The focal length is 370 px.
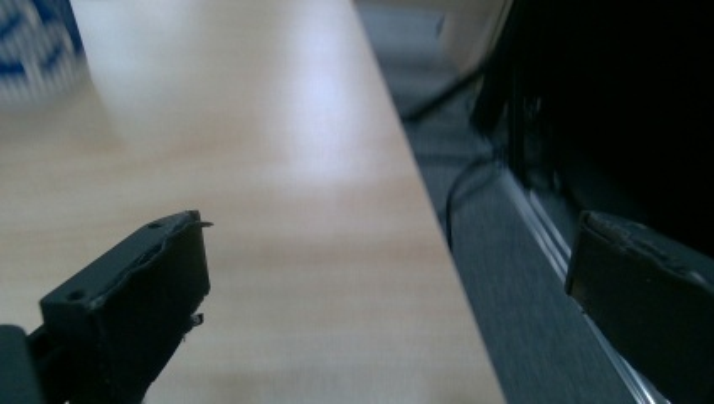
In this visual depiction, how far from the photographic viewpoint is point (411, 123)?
1.530m

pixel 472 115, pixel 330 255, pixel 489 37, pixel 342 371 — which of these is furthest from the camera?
pixel 489 37

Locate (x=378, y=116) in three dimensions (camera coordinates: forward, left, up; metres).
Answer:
(0.231, -0.014, 0.054)

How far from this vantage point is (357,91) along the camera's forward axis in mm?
252

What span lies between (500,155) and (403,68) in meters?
0.766

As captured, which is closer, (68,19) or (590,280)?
(590,280)

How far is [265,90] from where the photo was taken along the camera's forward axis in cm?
24.1

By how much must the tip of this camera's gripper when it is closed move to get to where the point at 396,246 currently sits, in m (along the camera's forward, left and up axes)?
(0.047, -0.009, -0.011)

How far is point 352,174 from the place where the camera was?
0.621 ft

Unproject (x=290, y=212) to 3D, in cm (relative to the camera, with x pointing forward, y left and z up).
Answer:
(16.6, 2.9, -0.5)

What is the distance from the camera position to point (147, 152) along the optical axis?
184mm

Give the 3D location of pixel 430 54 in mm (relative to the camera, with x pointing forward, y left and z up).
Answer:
(2031, -418, 826)

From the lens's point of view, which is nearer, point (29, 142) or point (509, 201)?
point (29, 142)

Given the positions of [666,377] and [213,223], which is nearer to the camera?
[666,377]

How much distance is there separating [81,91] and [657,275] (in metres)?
0.276

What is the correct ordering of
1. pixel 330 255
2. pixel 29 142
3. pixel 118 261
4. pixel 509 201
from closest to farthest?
pixel 118 261 < pixel 330 255 < pixel 29 142 < pixel 509 201

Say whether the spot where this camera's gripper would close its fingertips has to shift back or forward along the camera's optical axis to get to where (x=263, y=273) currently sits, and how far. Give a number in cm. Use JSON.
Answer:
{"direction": "forward", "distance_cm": 2.9}

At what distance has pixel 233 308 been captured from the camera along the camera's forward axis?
130 millimetres

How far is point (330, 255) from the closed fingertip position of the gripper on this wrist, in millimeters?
46

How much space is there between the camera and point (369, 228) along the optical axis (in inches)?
6.50

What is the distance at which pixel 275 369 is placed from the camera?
11.7 cm

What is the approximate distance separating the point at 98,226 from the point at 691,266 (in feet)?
0.603

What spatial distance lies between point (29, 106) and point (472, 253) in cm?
104.6

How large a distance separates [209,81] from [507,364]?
89.7cm

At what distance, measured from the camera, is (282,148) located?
0.647ft

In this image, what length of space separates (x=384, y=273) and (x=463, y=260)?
3.188 feet

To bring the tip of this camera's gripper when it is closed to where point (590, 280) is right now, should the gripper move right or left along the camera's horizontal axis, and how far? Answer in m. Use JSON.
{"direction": "right", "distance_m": 0.043}
